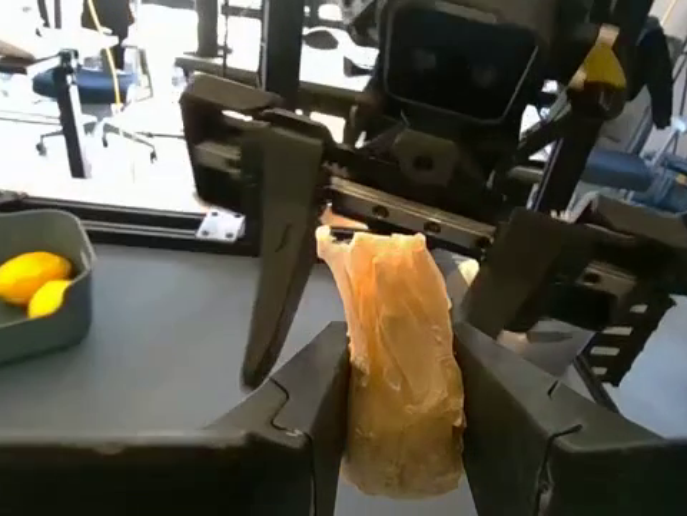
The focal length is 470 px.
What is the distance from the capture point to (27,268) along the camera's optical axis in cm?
45.6

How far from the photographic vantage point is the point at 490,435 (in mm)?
77

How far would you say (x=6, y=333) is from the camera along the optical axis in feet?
1.280

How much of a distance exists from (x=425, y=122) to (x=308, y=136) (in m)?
0.042

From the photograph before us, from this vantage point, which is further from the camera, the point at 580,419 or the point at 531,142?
the point at 531,142

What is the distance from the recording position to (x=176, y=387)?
418 millimetres

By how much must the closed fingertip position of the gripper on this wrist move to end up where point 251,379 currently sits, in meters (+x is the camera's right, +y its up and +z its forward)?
(-0.041, -0.015, 0.027)

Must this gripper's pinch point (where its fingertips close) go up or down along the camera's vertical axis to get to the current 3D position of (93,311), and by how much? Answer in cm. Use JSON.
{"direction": "down", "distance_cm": 3.5}

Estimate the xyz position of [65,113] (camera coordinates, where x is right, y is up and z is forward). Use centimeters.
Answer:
(-121.2, 62.7, 205.3)

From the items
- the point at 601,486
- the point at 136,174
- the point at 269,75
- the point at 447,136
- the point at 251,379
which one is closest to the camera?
the point at 601,486

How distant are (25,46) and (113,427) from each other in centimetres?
184.3

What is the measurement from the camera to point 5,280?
17.61 inches

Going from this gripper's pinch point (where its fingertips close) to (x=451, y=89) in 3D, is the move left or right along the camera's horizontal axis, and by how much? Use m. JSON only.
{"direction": "right", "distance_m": 0.021}

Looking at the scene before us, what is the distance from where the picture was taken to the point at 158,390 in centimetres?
41.2

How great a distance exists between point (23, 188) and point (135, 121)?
2613 mm

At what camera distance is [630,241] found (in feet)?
0.471

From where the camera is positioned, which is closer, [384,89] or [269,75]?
[384,89]

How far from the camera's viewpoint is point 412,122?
16.5cm

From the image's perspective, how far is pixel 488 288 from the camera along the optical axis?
146mm

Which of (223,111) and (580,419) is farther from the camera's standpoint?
(223,111)

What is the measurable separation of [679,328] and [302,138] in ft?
8.175

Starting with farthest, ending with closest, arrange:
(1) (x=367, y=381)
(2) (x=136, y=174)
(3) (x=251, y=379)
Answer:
(2) (x=136, y=174) > (3) (x=251, y=379) > (1) (x=367, y=381)

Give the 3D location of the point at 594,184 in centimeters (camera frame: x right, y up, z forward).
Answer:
(140.4, 41.2, 253.7)

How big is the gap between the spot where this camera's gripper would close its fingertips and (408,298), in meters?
0.024

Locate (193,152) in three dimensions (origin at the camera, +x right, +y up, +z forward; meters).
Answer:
(-0.055, 0.039, 0.173)

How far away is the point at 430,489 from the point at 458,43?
0.391 feet

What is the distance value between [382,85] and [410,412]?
0.117 metres
